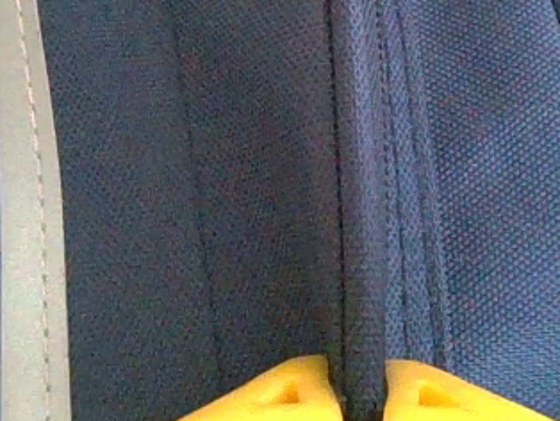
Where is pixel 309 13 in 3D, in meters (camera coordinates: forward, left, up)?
(0.097, -0.004, 0.028)

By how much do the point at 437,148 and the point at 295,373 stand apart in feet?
0.146

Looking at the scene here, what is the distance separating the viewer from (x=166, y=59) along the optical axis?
11.2 cm

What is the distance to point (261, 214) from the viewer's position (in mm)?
104

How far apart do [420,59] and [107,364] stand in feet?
0.220

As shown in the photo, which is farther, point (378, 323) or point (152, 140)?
point (152, 140)

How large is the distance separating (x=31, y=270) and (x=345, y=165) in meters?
0.052

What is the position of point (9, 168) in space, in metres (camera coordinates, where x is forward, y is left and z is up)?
(0.113, 0.041, 0.007)

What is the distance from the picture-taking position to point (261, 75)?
0.103 metres

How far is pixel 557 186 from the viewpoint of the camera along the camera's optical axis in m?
0.113

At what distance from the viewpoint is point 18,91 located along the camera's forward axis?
0.113m

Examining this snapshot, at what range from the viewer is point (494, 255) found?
0.110 meters

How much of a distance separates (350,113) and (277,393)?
36mm

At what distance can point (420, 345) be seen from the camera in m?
0.101

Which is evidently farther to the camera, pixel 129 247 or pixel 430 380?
pixel 129 247

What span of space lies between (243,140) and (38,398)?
0.047 m

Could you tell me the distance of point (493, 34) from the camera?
115 millimetres

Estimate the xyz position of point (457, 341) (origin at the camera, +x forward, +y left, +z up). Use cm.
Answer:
(10.7, -2.7, -2.0)

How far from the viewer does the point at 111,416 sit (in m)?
0.107

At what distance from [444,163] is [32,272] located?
65 mm

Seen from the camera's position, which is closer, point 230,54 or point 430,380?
point 430,380
